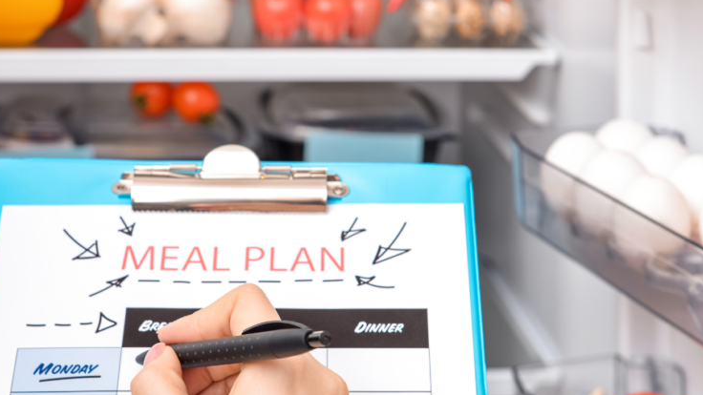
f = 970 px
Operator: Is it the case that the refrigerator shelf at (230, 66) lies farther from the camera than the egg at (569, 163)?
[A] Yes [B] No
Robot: [A]
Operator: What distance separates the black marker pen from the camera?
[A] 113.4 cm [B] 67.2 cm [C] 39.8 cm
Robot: [C]
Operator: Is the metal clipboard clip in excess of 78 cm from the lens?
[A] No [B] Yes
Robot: [A]
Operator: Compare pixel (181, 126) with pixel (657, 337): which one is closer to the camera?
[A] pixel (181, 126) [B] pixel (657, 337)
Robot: [B]
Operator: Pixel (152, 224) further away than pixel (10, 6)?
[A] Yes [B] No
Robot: [B]
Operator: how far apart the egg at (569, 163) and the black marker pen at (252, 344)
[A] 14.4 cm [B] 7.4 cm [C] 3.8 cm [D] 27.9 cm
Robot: [D]
